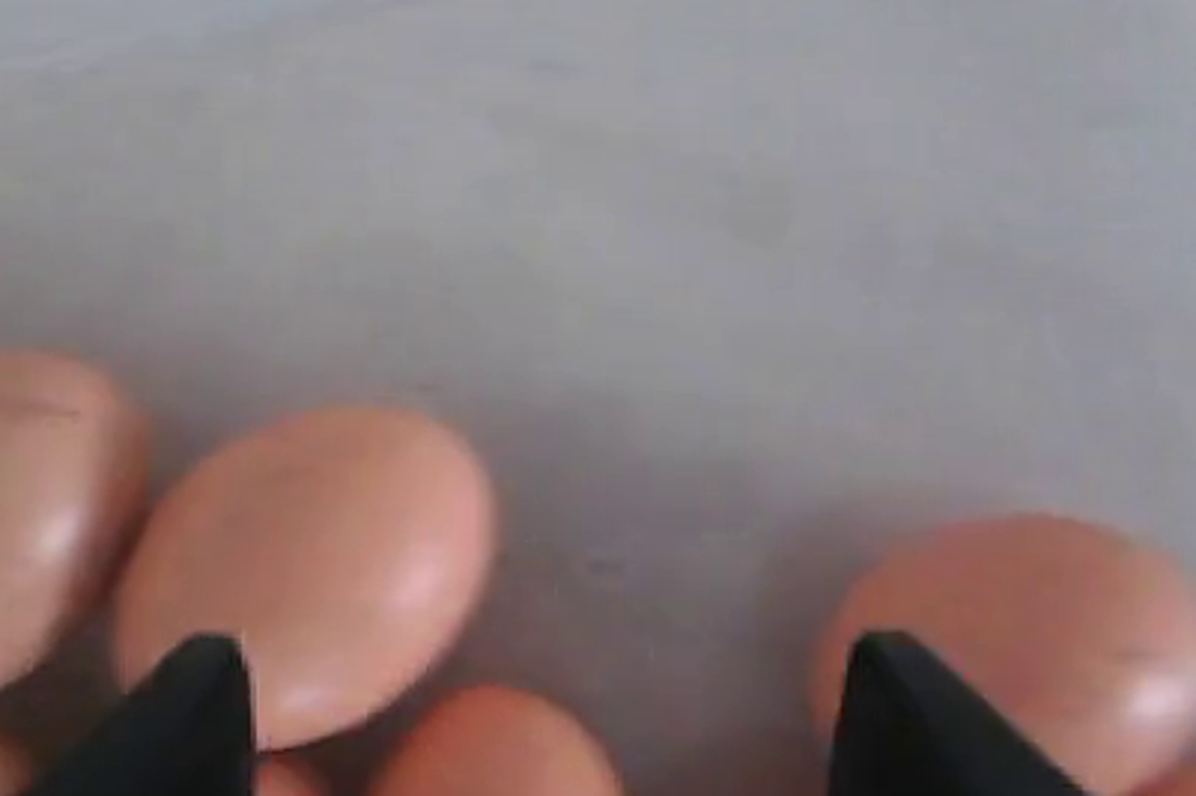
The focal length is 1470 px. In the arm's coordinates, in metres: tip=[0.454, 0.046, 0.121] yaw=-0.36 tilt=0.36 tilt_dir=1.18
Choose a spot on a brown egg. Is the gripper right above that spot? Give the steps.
Brown egg: pixel (329, 541)
Going straight down, the gripper lands at: (526, 546)
Gap right in the image ≈ -0.027 m
Gap up in the image ≈ 0.006 m
Image right, in the arm's axes = (cos(yaw), sin(yaw)) = (cos(-0.36), sin(-0.36)) = (0.936, -0.352)
Image up, in the arm's axes = (-sin(yaw), cos(yaw)) = (0.352, 0.936)
Move = gap right × image right + gap up × image up = -0.027 × (0.936, -0.352) + 0.006 × (0.352, 0.936) = (-0.023, 0.015) m
New position = tip + move = (0.454, 0.046) + (-0.023, 0.015) = (0.431, 0.061) m
Distance to move = √((-0.023)² + 0.015²) = 0.027 m
Lined up (within 0.02 m)? 0.027 ≥ 0.02, so no
